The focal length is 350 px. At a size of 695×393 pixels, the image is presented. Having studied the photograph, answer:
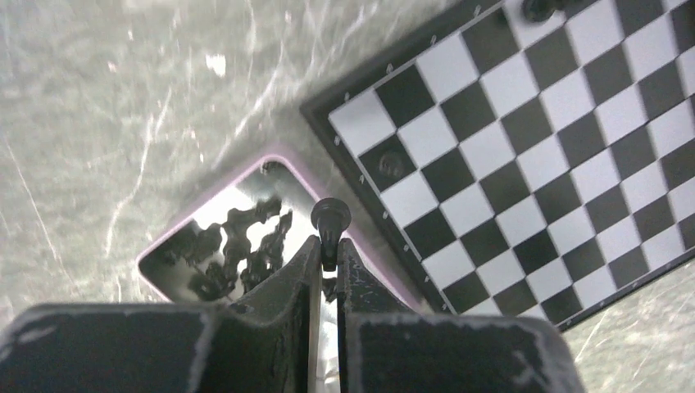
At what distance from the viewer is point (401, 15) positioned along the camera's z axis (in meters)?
0.227

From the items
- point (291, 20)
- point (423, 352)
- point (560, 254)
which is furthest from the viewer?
point (560, 254)

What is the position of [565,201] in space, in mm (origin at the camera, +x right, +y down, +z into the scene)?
(166, 2, 266)

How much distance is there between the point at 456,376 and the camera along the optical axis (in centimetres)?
3.0

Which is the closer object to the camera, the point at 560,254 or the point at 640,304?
the point at 560,254

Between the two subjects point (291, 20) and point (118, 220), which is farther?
point (118, 220)

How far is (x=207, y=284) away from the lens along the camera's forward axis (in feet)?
0.851

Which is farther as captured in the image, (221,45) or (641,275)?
(641,275)

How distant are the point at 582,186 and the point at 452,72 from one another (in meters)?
0.135

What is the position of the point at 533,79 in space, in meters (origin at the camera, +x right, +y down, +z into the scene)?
(0.124, -0.079, 0.233)

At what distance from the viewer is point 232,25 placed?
21.8 cm

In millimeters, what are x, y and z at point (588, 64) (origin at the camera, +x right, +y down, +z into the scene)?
(161, -90, 234)

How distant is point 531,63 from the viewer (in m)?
0.229

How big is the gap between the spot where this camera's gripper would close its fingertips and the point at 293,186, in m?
0.111

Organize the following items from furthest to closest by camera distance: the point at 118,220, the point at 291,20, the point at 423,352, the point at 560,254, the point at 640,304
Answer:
the point at 640,304
the point at 560,254
the point at 118,220
the point at 291,20
the point at 423,352

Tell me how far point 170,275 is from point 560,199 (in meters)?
0.283

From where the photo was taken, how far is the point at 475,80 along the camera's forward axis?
229mm

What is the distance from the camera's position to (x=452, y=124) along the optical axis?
237 mm

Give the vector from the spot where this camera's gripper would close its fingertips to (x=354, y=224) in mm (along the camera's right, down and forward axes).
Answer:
(12, 2, 120)

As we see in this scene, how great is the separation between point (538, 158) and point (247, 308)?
0.244 m

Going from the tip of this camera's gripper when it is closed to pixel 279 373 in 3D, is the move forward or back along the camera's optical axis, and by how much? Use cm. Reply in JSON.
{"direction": "back", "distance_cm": 9.3}

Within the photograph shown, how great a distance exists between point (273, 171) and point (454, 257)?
150 millimetres

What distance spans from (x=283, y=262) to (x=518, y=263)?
184 mm

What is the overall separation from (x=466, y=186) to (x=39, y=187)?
0.293m

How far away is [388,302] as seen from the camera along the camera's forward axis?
0.259 ft

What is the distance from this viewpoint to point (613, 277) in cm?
29.4

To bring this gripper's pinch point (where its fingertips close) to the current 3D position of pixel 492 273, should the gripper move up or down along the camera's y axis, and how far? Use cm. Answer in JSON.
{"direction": "down", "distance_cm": 4.2}
